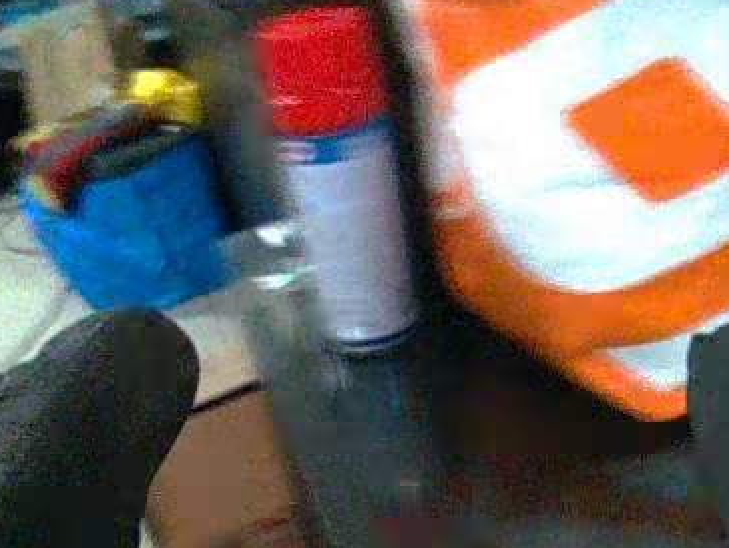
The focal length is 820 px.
From this vantage point, how far off is the red-capped spray can near <339, 178> (cm)? Return JSON. -> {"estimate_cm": 42.1}
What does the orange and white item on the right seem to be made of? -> It looks like a soft, flexible material such as plastic film or fabric, though the blur makes it hard to be certain.
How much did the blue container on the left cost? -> The photo can't tell us what it cost, as no price can be seen.
camera to the spot at pixel <178, 529> longer than camera to the spot at pixel <668, 206>? Return JSON. -> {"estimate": true}
Tell me if the spot at pixel <504, 50> is farther away than the spot at pixel <361, 34>. Return JSON. -> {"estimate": false}
Checking: how far is the spot at pixel <279, 417> from my camera right now (cm)? Return JSON. -> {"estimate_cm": 47.3}
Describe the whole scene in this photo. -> This is a blurry close-up of a cluttered area, with a red-topped cylinder near the middle and a large orange and white item on the right. A blue container holding yellow, red and dark items sits on the left, and dark gripper parts show at the edges.
